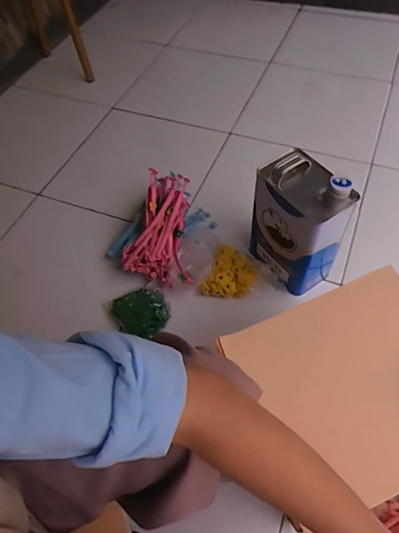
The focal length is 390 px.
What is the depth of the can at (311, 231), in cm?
76.8
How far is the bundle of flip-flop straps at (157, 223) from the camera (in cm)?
86.3
